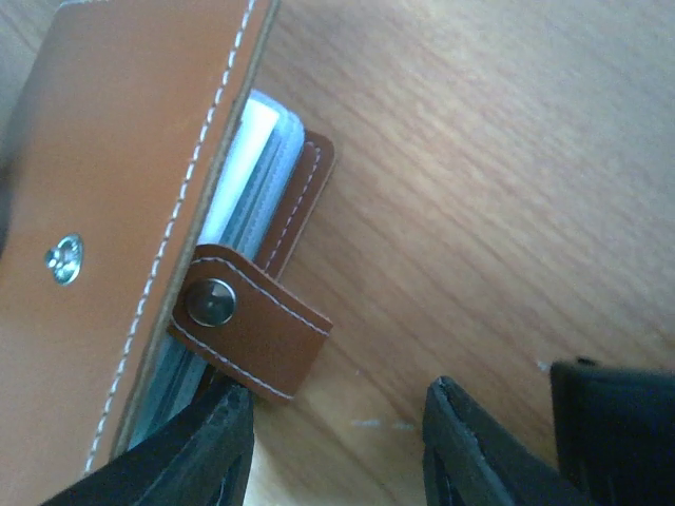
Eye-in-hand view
greater camera distance (the spot at column 140, row 346, the spot at column 488, row 90): The spot at column 488, row 90
greater camera distance (the spot at column 310, row 92, the spot at column 236, row 438): The spot at column 310, row 92
greater camera distance (the spot at column 578, row 260, the spot at column 514, row 441): The spot at column 578, row 260
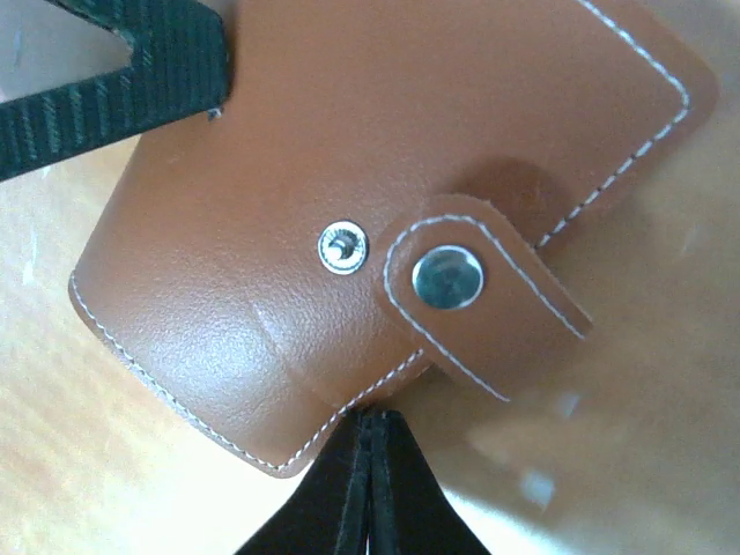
greater camera distance (the spot at column 168, row 208, the spot at column 645, row 69): The spot at column 168, row 208
